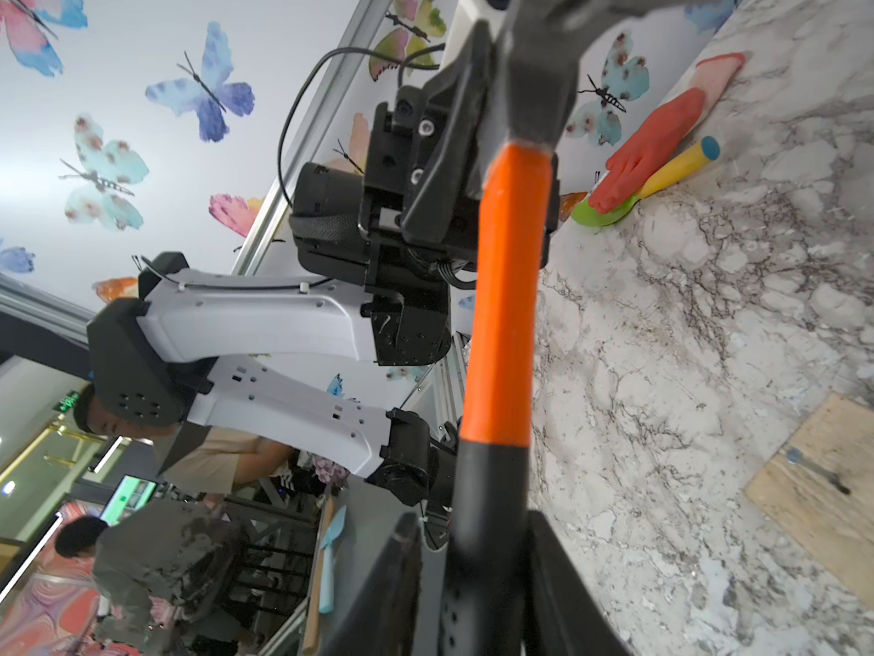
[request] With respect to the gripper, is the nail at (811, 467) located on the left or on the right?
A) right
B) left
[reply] A) right
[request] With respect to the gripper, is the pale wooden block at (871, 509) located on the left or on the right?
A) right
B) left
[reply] A) right
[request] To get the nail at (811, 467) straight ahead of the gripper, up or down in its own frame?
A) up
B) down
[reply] B) down
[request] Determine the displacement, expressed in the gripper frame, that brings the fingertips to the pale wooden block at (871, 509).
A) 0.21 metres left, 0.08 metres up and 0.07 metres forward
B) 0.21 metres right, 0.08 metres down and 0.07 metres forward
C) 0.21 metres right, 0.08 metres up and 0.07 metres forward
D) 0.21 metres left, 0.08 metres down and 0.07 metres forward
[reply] B) 0.21 metres right, 0.08 metres down and 0.07 metres forward
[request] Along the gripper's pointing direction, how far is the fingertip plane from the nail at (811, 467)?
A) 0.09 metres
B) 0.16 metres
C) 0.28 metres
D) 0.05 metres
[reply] A) 0.09 metres
